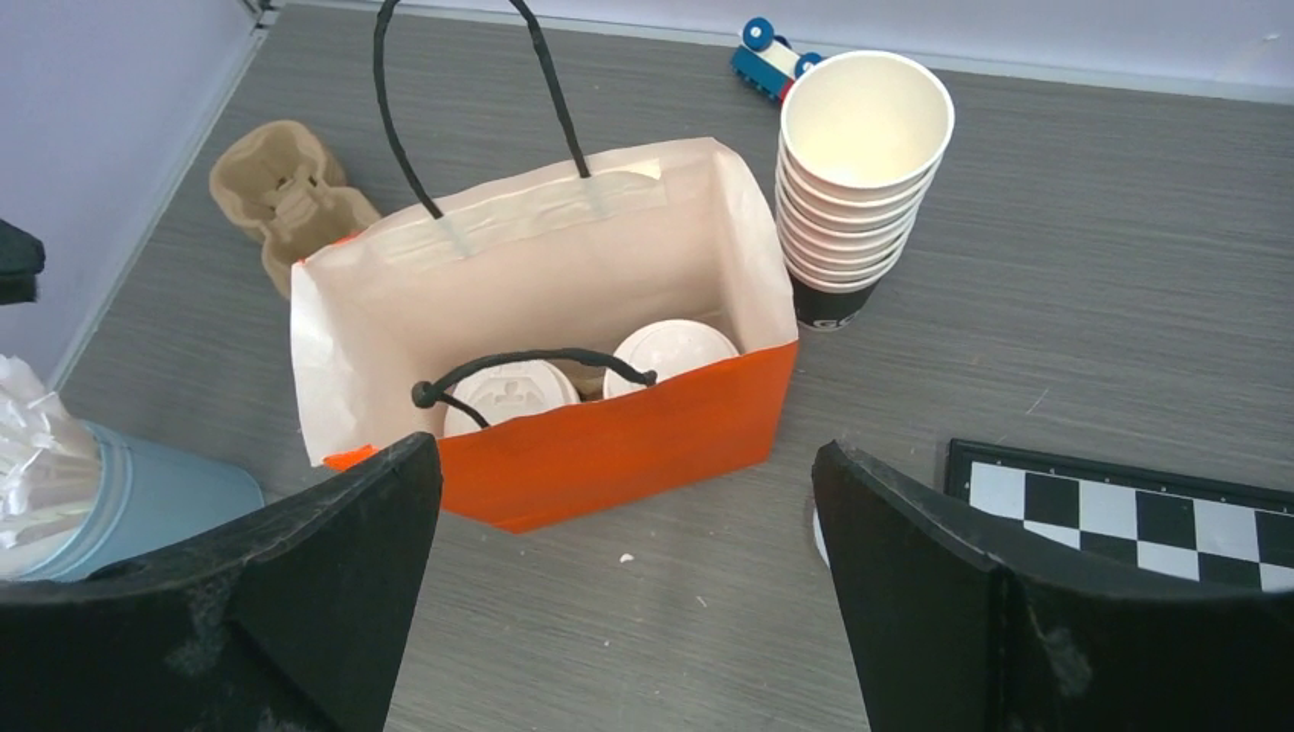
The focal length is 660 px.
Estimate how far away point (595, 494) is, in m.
0.462
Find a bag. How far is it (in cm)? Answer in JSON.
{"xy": [582, 250], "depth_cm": 37.7}
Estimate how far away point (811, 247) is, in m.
0.421
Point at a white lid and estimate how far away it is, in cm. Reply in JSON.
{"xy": [515, 389], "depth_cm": 41.9}
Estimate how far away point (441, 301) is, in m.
0.376
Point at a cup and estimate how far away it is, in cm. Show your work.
Location: (869, 118)
Edges: (803, 176), (928, 71)
Apparent size = √((928 - 803)² + (176 - 71)²) = 163 px
Real size ≈ 9.0 cm
Distance = focal length × real size / apparent size = 660 × 9.0 / 163 = 36.4 cm
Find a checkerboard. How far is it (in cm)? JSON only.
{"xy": [1197, 529], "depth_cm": 44.1}
